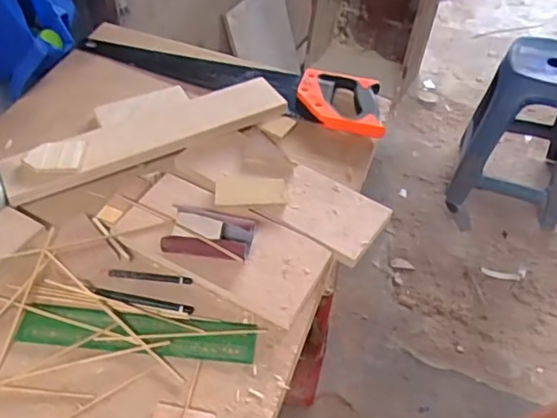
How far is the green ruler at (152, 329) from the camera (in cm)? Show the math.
Opposite edges: (21, 323), (255, 344)
Real size: about 25.5 cm
Size in the image = sqrt((255 - 21)^2 + (344 - 323)^2) = 235 px
Focal length: about 570 px
Distance from the camera = focal length * real size / size in the image = 570 * 25.5 / 235 = 61.9 cm
